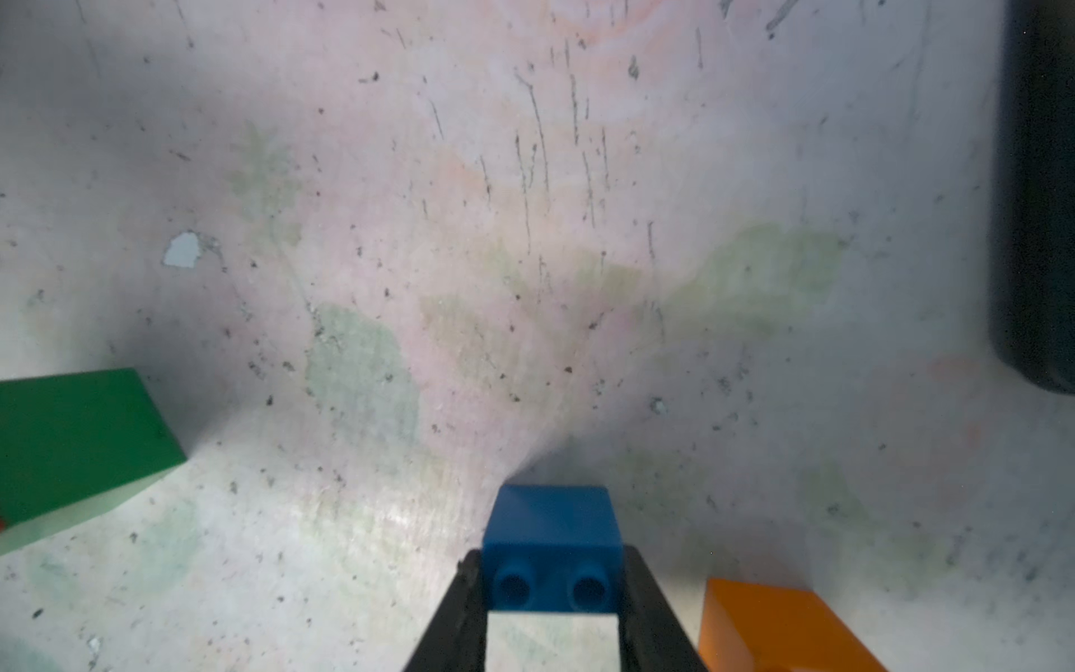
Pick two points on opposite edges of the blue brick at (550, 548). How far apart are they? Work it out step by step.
True size ≈ 3.0 cm
Opposite edges: (483, 548), (623, 550)
Apparent size = √((623 - 483)² + (550 - 548)²) = 140 px
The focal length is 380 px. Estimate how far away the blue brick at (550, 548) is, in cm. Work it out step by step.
Distance = focal length · true size / apparent size = 380 · 3.0 / 140 = 8.1 cm
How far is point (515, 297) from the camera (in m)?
0.112
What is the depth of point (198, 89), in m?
0.113
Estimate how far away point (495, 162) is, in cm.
11.0
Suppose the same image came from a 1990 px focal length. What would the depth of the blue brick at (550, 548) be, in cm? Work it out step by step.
Distance = focal length · true size / apparent size = 1990 · 3.0 / 140 = 42.6 cm
